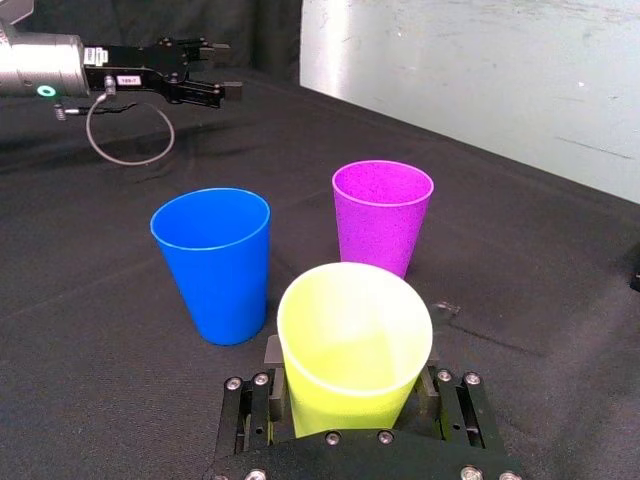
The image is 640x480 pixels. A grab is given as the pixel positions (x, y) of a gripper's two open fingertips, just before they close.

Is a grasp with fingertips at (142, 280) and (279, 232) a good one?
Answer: Yes

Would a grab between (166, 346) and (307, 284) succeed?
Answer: No

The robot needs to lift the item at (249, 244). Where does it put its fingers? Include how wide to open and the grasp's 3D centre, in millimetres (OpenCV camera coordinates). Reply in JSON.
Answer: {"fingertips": [[142, 273], [290, 246]], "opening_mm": 85, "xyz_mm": [-61, 7, 230]}

